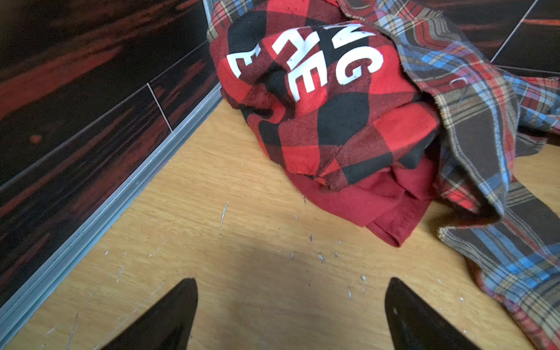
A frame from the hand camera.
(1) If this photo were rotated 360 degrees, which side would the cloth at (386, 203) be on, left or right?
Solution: Right
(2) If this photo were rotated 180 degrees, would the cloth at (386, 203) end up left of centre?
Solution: Yes
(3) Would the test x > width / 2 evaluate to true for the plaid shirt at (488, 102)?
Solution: Yes
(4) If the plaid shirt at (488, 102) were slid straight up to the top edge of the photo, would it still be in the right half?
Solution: Yes
